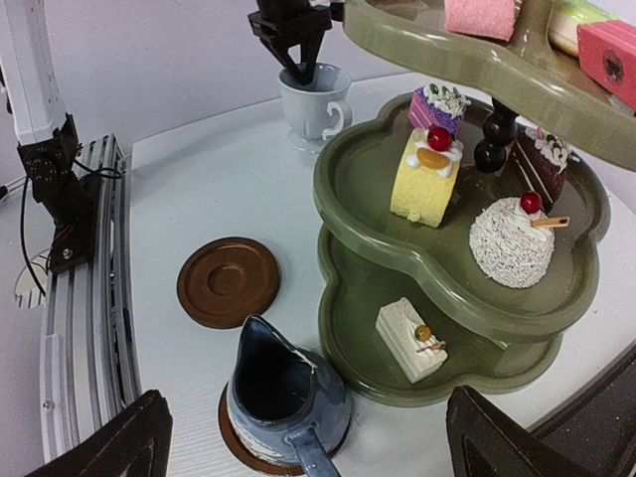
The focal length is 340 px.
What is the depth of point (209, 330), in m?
0.316
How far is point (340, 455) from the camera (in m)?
0.235
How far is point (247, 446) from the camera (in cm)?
21.9
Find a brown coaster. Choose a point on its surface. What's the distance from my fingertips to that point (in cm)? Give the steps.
Where the fingertips would meet: at (308, 413), depth: about 9.3 cm
Brown coaster: at (229, 282), depth: about 34.7 cm
Forward = object depth - fingertip depth = 34.7 - 9.3 = 25.4 cm
Right of the fingertips: about -8.5 cm
Down from the fingertips: about -0.7 cm
Straight-line distance = sqrt(forward^2 + right^2 + down^2) = sqrt(25.4^2 + (-8.5)^2 + (-0.7)^2) = 26.8 cm
